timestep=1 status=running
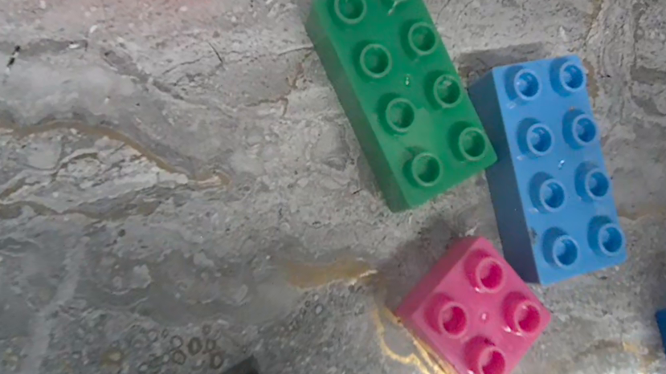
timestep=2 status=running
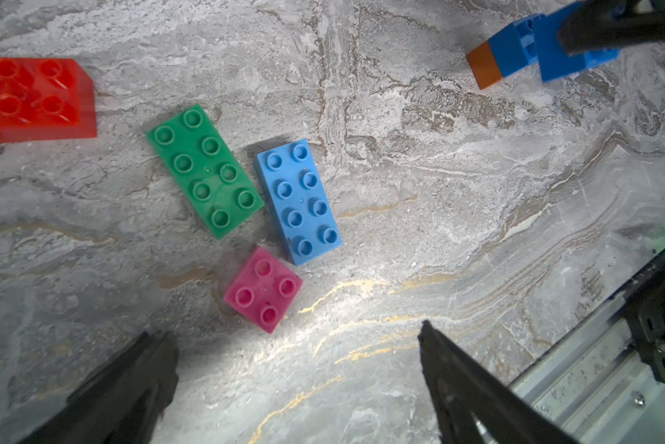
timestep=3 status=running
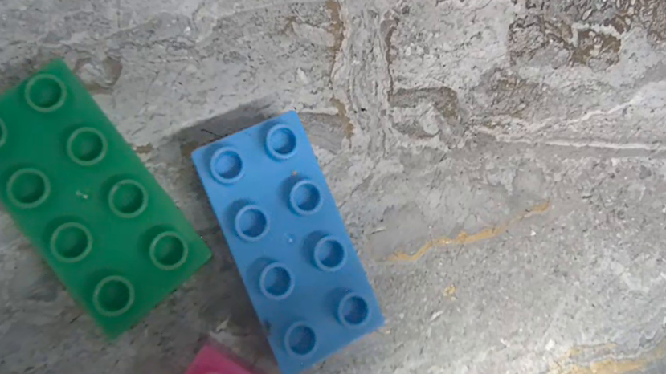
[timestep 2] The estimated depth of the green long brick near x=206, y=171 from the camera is 5 in.
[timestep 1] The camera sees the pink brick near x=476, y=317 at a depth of 6 in.
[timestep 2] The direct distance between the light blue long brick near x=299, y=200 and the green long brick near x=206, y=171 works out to 2 in.
